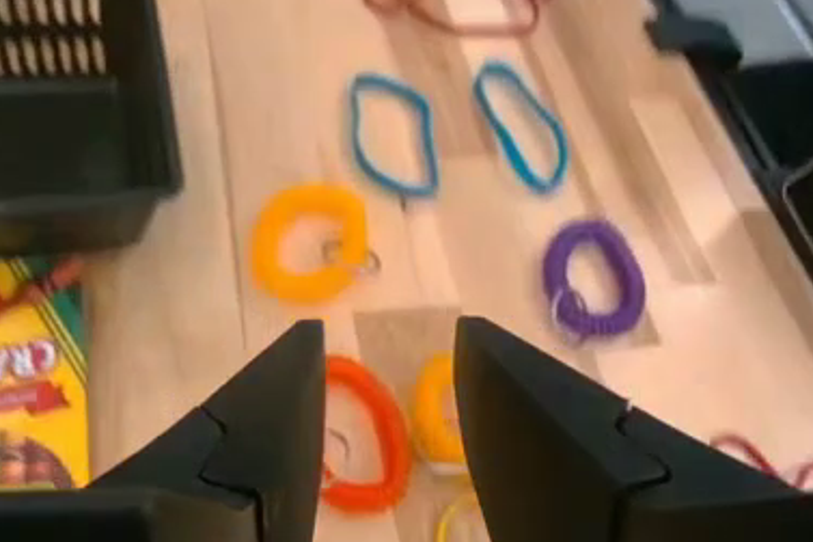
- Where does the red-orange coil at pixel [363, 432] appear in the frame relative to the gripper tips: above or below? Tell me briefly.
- The red-orange coil at pixel [363, 432] appears below the gripper tips in the frame.
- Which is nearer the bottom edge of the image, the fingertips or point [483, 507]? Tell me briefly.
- Point [483, 507] is nearer the bottom of the image than the fingertips.
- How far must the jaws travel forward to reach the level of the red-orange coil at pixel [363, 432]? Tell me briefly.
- Still 115 millimetres.
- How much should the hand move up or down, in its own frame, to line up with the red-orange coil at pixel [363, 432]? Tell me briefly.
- Just 100 millimetres down.
